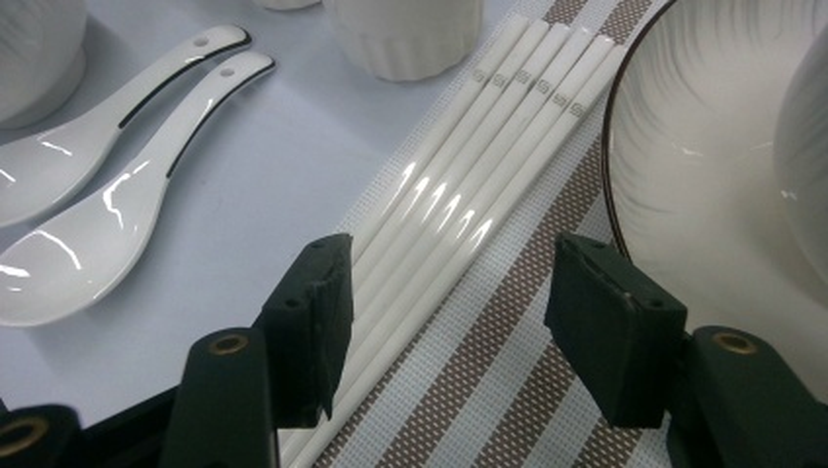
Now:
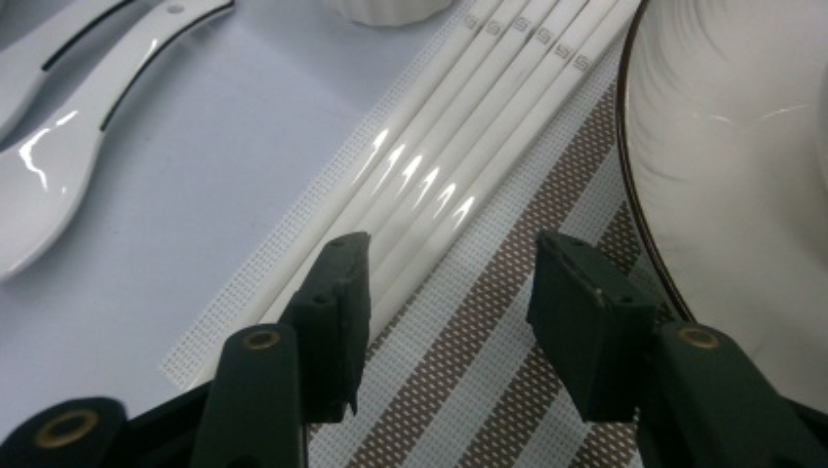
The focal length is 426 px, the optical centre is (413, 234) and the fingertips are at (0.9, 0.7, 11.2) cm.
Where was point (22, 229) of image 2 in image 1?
[103, 261]
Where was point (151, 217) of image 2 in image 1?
[207, 249]
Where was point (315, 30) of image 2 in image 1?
[344, 85]
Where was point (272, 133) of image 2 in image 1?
[310, 174]
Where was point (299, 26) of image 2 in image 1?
[331, 82]
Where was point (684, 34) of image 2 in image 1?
[664, 83]
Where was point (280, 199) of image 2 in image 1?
[319, 229]
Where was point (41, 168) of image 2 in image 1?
[119, 210]
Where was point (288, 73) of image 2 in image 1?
[322, 122]
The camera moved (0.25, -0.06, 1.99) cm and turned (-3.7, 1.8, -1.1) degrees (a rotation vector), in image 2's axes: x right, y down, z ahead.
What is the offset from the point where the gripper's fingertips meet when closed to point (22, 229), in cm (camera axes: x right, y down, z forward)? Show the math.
In image 1: (103, 261)
Lens distortion: small
With the camera's turn undone = (103, 261) rotated by (3.7, -1.8, 1.1) degrees = (82, 228)
Parallax in x = 82 - 22 = 60 px
Pixels from centre = 82 - 413 = -331 px
Depth = (focal length · move right - pixels from centre · move ahead) / parallax = (426 · 0.25 - (-331) · 1.99) / 60 = (106.5 - (-658.69)) / 60 = 765.19 / 60 = 12.8 cm
Right of the camera ≈ -11.9 cm
Down from the camera ≈ -0.2 cm
Offset = (right, down, depth) - fingertips = (-11.9, -0.2, 12.8) - (0.9, 0.7, 11.2) = (-12.8, -0.9, 1.6) cm
Between the fingers? no
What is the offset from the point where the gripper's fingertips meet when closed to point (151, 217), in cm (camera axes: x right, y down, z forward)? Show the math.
In image 1: (207, 249)
Lens distortion: small
With the camera's turn undone = (207, 249) rotated by (3.7, -1.8, 1.1) degrees = (190, 217)
Parallax in x = 190 - 151 = 39 px
Pixels from centre = 190 - 413 = -223 px
Depth = (focal length · move right - pixels from centre · move ahead) / parallax = (426 · 0.25 - (-223) · 1.99) / 39 = (106.5 - (-443.77)) / 39 = 550.27 / 39 = 14.1 cm
Right of the camera = (x - centre x) · depth / focal length = (151 - 413) · 14.1 / 426 = -8.7 cm
Down from the camera = (y - centre y) · depth / focal length = (217 - 234) · 14.1 / 426 = -0.6 cm
Offset = (right, down, depth) - fingertips = (-8.7, -0.6, 14.1) - (0.9, 0.7, 11.2) = (-9.6, -1.3, 2.9) cm
Between the fingers? no
